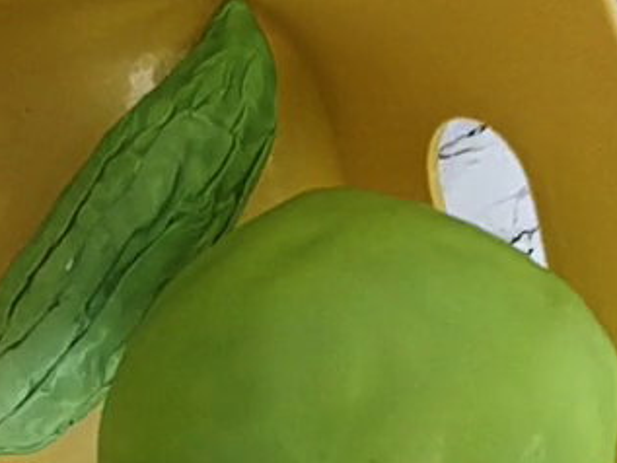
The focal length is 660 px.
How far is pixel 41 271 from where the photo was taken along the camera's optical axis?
0.141 metres

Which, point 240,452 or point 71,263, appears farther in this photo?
point 71,263

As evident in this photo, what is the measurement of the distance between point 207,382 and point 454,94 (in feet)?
0.258

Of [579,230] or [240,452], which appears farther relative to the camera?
[579,230]

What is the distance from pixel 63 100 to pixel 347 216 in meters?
0.121

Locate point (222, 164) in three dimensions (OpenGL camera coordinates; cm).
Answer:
(-1.9, 1.5, -14.6)

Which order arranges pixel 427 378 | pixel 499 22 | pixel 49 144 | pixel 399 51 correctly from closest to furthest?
pixel 427 378 < pixel 499 22 < pixel 399 51 < pixel 49 144

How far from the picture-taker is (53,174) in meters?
0.172

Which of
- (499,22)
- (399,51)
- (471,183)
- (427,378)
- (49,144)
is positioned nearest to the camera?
(427,378)

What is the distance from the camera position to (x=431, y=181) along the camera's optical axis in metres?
0.144

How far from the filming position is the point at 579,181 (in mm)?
104

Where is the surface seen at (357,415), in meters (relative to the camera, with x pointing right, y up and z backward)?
(0.005, -0.019, -0.066)

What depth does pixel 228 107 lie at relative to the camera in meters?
0.148

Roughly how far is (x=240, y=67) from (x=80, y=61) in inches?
1.98

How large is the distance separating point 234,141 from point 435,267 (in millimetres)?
85

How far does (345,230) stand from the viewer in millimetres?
77

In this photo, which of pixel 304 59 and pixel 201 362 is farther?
pixel 304 59

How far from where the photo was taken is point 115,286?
142 mm

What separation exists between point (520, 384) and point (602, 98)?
0.164ft

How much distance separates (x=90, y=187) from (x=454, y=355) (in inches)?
4.04

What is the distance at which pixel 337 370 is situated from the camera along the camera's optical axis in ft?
0.221

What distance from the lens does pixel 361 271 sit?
72 mm

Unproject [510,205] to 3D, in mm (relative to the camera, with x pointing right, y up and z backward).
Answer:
(69, 9, -218)
